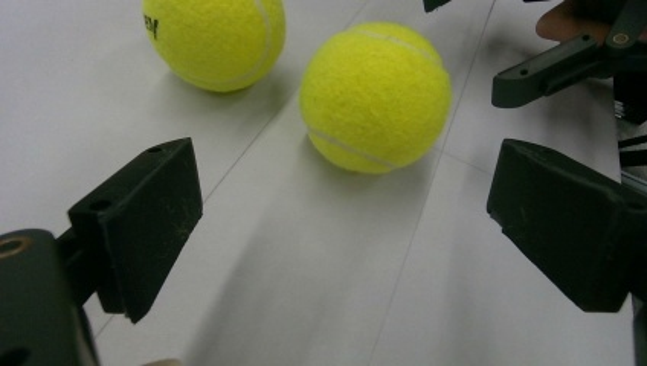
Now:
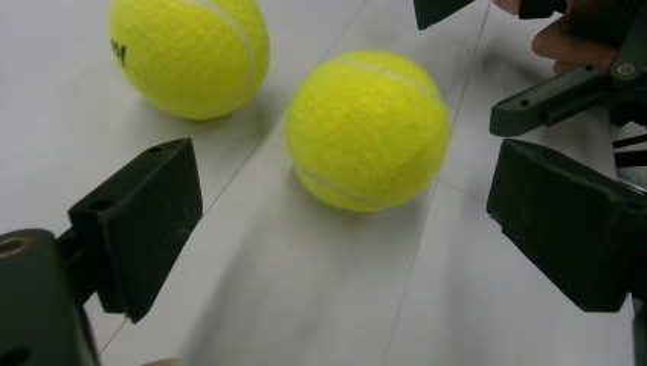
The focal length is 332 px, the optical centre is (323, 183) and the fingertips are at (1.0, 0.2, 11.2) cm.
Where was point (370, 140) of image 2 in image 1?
[376, 99]
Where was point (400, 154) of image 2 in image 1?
[404, 113]
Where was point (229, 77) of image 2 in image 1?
[249, 48]
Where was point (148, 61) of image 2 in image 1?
[178, 32]
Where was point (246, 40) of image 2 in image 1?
[265, 15]
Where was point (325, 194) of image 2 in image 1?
[336, 154]
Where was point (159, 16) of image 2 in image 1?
out of view
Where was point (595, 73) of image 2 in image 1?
[592, 43]
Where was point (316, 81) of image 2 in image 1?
[328, 49]
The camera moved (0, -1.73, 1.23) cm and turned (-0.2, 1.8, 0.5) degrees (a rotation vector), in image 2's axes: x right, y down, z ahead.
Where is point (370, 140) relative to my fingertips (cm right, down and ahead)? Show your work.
Same point in image 1: (376, 99)
Lens distortion: small
Without the rotation = (376, 99) rotated by (0.2, -1.8, -0.5) degrees = (365, 98)
Shift in y = 98 - 140 = -42 px
Pixels from centre = 98 - 183 = -85 px
Depth = (focal length * move down - pixels from centre * move ahead) / shift = (332 * (-1.73) - (-85) * 1.23) / (-42) = (-574.36 - (-104.55)) / (-42) = -469.81 / (-42) = 11.2 cm
Right of the camera = (x - centre x) * depth / focal length = (370 - 323) * 11.2 / 332 = 1.6 cm
Down from the camera = (y - centre y) * depth / focal length = (140 - 183) * 11.2 / 332 = -1.5 cm
Offset = (right, down, depth) - fingertips = (1.6, -1.5, 11.2) - (1.0, 0.2, 11.2) = (0.6, -1.7, 0.0) cm
Is that point where the fingertips would close? maybe
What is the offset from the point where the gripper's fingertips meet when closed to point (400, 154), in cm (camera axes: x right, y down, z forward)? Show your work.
Same point in image 1: (404, 113)
Lens distortion: small
Without the rotation = (404, 113) rotated by (0.2, -1.8, -0.5) degrees = (392, 112)
Shift in y = 112 - 154 = -42 px
Pixels from centre = 112 - 183 = -71 px
Depth = (focal length * move down - pixels from centre * move ahead) / shift = (332 * (-1.73) - (-71) * 1.23) / (-42) = (-574.36 - (-87.33)) / (-42) = -487.03 / (-42) = 11.6 cm
Right of the camera = (x - centre x) * depth / focal length = (400 - 323) * 11.6 / 332 = 2.7 cm
Down from the camera = (y - centre y) * depth / focal length = (154 - 183) * 11.6 / 332 = -1.0 cm
Offset = (right, down, depth) - fingertips = (2.7, -1.0, 11.6) - (1.0, 0.2, 11.2) = (1.7, -1.2, 0.4) cm
Is that point where the fingertips would close? maybe
